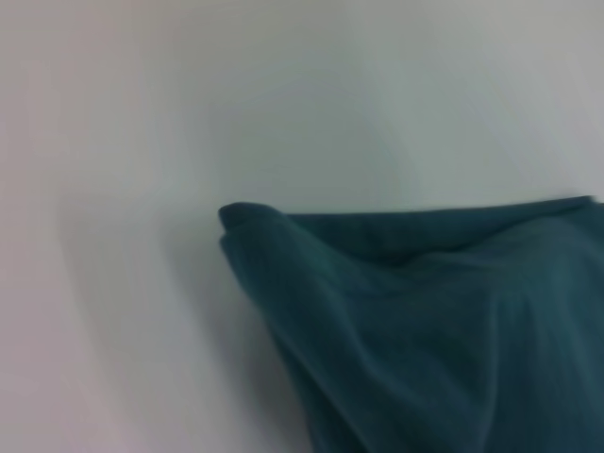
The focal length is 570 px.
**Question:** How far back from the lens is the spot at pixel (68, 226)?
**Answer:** 20.6cm

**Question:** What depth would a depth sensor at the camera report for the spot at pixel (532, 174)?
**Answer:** 32.6cm

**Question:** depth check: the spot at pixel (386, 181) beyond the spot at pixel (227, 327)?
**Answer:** yes

